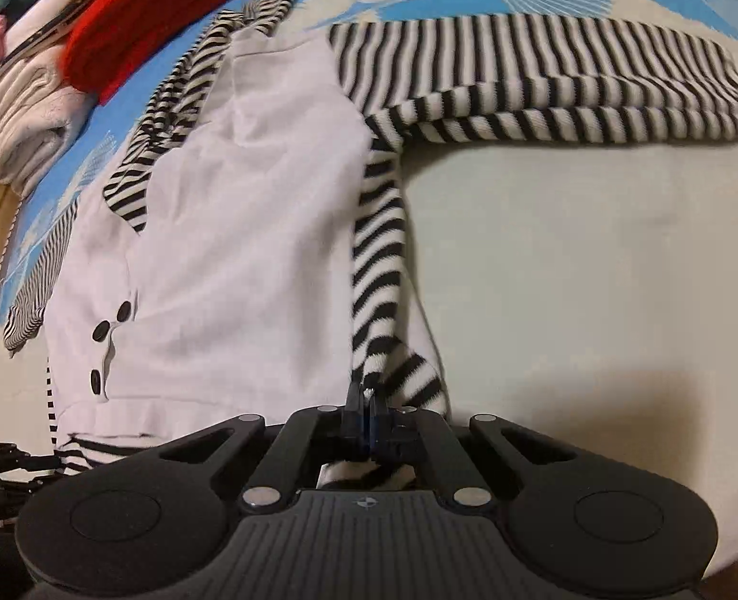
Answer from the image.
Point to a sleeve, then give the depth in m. (539, 93), 0.164 meters
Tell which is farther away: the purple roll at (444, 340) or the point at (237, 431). not visible
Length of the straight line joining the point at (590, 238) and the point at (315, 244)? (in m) 0.150 meters
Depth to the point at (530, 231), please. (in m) 0.173 meters
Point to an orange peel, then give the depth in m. no orange peel in view
